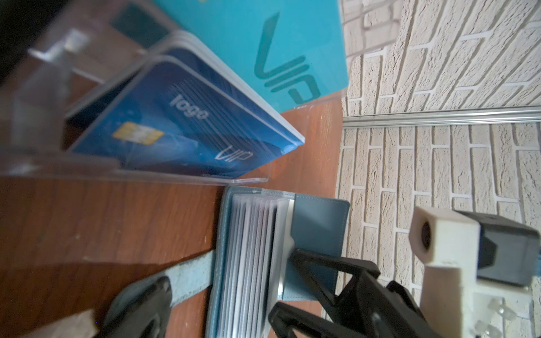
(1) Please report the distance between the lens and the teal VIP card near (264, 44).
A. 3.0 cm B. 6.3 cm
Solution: B.
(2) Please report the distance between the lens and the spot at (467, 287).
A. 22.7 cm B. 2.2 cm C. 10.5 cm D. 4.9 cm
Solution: C.
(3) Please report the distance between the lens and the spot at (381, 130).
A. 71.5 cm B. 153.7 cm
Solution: A.
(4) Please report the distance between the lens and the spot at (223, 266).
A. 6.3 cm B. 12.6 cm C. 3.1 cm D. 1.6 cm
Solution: B.
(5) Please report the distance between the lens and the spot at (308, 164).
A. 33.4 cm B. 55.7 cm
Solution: A.
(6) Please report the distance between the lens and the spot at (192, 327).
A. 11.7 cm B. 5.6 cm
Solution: A.
